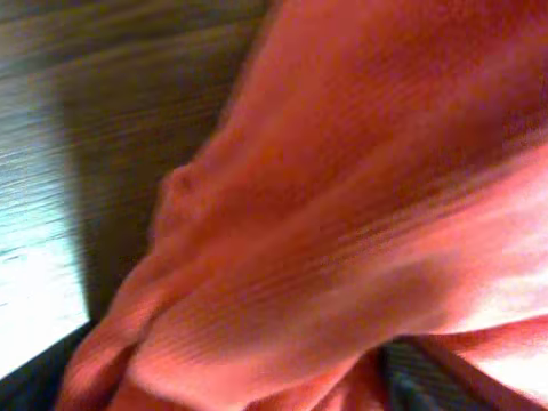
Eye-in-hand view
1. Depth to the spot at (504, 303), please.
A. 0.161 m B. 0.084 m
B
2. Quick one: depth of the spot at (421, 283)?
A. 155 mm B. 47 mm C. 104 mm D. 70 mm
D
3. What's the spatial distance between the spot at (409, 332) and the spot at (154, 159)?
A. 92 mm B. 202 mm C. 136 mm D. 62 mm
D
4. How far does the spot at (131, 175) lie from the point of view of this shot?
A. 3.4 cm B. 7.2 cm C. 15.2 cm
B
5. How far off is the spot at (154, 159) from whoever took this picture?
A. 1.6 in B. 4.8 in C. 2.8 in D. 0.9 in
C
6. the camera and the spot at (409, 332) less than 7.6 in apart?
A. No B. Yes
B
